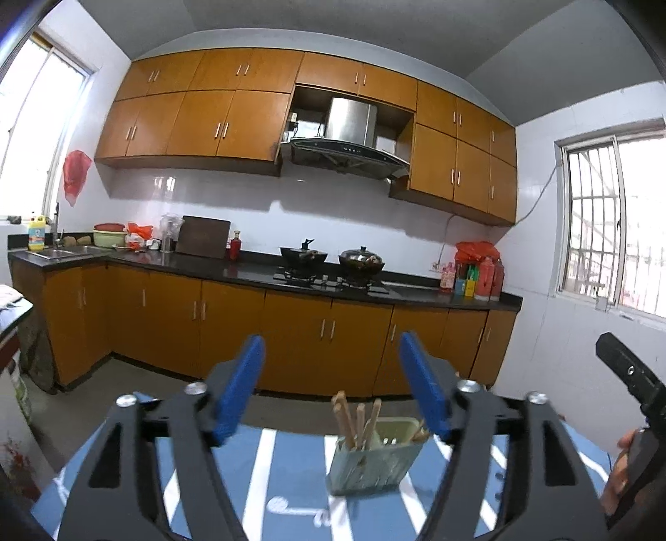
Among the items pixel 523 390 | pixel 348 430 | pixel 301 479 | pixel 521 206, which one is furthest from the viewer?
pixel 521 206

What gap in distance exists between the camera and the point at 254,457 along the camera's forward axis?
0.368 metres

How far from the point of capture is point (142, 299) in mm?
1267

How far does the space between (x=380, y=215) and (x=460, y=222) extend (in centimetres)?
79.3

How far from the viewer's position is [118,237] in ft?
4.827

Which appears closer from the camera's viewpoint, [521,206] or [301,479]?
[301,479]

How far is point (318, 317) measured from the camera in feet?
4.751

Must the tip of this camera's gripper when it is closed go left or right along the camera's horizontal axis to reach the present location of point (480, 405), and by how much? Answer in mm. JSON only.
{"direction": "right", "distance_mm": 52}

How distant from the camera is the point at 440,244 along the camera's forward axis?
6.942ft

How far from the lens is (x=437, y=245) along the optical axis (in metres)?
2.111

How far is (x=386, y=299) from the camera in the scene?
149.0 centimetres

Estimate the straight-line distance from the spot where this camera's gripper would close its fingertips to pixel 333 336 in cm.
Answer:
139.2

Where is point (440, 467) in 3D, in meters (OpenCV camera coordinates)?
(0.225, 0.408, 0.381)

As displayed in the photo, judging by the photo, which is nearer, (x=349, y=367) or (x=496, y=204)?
(x=349, y=367)

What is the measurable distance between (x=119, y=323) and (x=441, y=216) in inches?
104.91

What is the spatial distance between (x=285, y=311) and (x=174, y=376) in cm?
93.1

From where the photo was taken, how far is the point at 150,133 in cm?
131.8

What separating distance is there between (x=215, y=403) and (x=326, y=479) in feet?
1.377

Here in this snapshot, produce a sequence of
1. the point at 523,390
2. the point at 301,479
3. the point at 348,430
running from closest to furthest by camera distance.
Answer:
the point at 348,430
the point at 301,479
the point at 523,390

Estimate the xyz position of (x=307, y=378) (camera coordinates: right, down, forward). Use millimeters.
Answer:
(-154, 670, 1494)

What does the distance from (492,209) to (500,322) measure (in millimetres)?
911

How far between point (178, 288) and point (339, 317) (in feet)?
3.147

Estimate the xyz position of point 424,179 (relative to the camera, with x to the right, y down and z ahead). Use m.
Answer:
(0.649, -0.643, 1.653)

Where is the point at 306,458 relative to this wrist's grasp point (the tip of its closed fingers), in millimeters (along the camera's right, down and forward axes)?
(-48, 325, 263)

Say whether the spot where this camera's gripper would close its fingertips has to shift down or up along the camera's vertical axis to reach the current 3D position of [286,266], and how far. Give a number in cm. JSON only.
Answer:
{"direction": "up", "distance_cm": 6.7}

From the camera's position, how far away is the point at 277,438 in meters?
0.434

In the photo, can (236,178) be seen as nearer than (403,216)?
Yes
